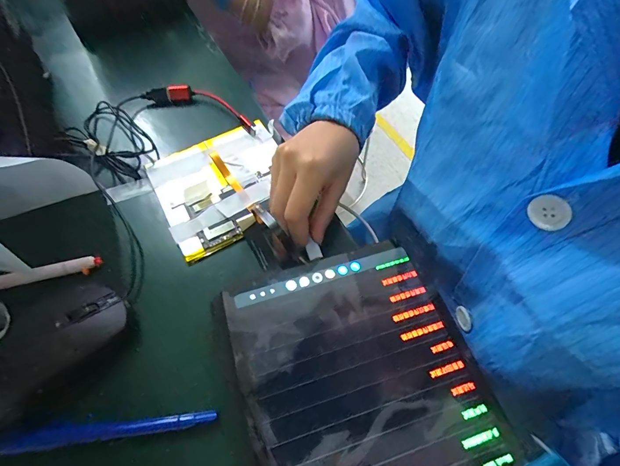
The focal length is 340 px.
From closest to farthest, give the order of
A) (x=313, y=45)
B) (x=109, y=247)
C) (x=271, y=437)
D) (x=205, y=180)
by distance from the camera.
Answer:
(x=271, y=437) → (x=109, y=247) → (x=205, y=180) → (x=313, y=45)

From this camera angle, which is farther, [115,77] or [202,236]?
[115,77]

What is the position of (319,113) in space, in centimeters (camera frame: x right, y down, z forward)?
(0.8, -10.1, 29.1)

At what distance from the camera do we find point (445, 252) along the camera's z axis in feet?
0.869

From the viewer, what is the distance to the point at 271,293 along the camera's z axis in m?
0.252

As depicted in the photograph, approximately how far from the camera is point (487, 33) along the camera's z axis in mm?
217

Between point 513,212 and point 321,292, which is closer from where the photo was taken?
point 513,212

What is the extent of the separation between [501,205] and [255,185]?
8.20 inches

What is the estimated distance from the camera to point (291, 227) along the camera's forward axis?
0.868 ft

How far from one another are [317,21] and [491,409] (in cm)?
51.9

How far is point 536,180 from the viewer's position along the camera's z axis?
18.8 centimetres

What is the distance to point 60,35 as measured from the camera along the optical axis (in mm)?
510

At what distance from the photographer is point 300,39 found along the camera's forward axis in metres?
0.505

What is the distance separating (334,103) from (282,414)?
0.236 meters

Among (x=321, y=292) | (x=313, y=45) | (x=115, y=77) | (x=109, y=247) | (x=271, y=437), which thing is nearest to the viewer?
(x=271, y=437)

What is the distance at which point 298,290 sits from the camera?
0.253 metres

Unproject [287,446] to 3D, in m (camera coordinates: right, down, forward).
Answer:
(-0.013, 0.126, 0.203)

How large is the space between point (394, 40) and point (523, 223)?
0.778 ft

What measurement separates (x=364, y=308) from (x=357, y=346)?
27mm

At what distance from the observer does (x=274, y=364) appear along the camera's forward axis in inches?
8.95

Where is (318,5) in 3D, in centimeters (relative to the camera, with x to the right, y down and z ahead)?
(1.2, -32.7, 49.6)

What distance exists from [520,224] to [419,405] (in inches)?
4.96

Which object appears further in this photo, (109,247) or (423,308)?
(109,247)
